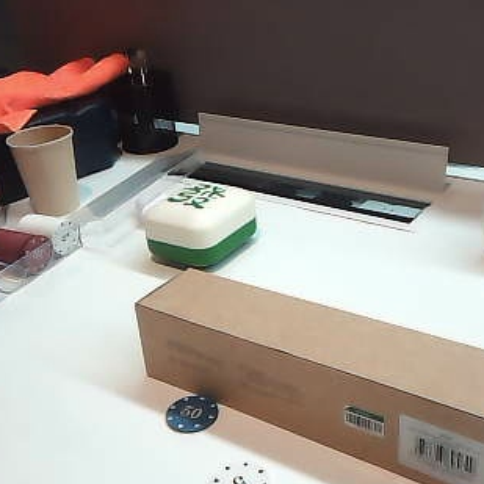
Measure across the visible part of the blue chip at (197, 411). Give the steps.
Actual size ≈ 3.8 cm
Endpoints: (166, 422), (217, 405)
Size in pixels = √((217 − 166)² + (422 − 405)²) = 54 px
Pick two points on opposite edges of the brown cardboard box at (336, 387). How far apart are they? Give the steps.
Actual size ≈ 8.9 cm
Endpoints: (321, 442), (357, 316)
Size in pixels = √((357 − 321)² + (442 − 316)²) = 131 px
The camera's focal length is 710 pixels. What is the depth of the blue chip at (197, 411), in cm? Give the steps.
Depth = focal length × actual size ÷ size in pixels = 710 × 3.8 ÷ 54 = 50.0 cm
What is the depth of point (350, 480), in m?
0.45
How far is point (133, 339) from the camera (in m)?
0.61
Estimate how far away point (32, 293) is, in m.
0.70
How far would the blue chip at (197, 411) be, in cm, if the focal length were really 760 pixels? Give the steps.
Depth = focal length × actual size ÷ size in pixels = 760 × 3.8 ÷ 54 = 53.5 cm
